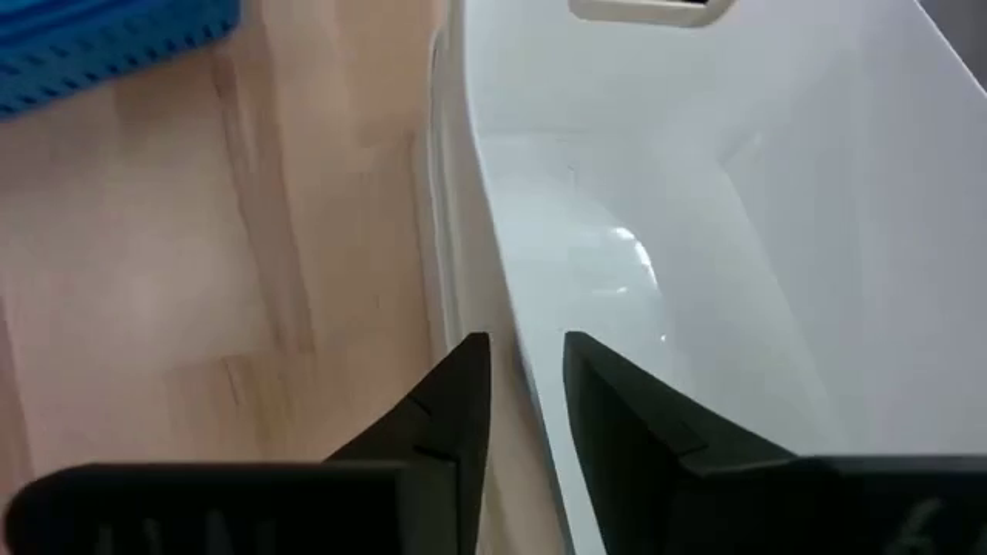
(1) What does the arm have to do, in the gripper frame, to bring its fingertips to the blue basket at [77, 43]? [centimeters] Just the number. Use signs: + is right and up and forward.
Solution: [-13.4, 6.9, 6.9]
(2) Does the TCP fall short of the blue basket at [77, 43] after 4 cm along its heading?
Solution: yep
